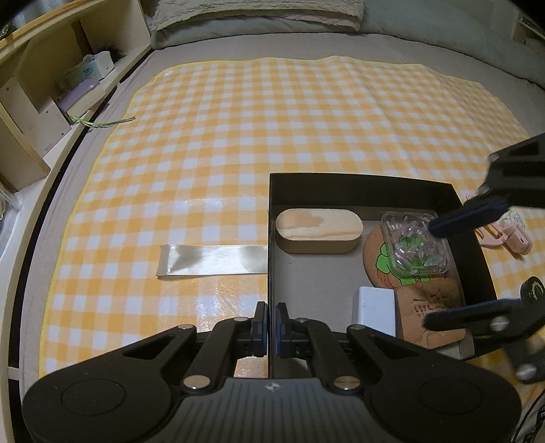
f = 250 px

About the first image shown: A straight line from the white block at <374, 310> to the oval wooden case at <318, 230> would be 4 inches long.
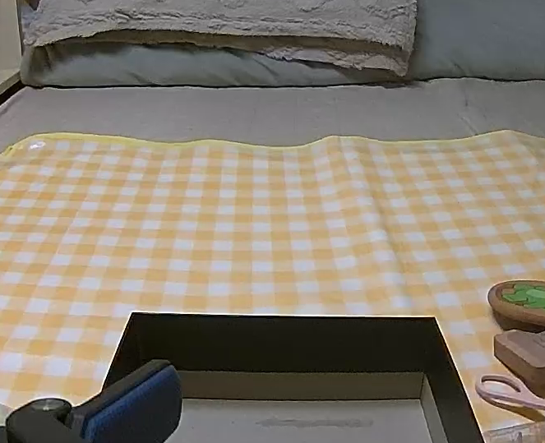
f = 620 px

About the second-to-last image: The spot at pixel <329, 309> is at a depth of 9 inches.
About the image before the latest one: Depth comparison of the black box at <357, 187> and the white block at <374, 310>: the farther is the black box.
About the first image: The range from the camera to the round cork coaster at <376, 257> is 9 inches.
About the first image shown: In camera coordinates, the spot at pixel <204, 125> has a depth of 14 inches.
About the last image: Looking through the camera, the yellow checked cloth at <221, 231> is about 25 inches away.
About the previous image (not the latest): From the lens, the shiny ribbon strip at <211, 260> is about 10 inches away.
